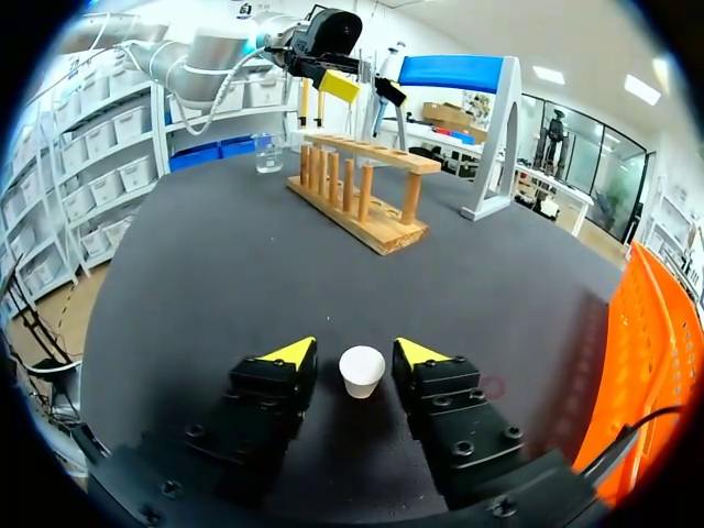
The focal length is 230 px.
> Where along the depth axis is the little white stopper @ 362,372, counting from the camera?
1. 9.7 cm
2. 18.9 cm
1
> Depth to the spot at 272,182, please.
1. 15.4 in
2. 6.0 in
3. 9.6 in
1
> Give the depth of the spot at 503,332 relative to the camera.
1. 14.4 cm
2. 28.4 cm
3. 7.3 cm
1
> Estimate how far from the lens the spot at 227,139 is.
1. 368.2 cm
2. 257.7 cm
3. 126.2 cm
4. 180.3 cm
4
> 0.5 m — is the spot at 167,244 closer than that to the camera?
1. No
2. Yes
2
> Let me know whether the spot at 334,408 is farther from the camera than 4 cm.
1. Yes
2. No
1
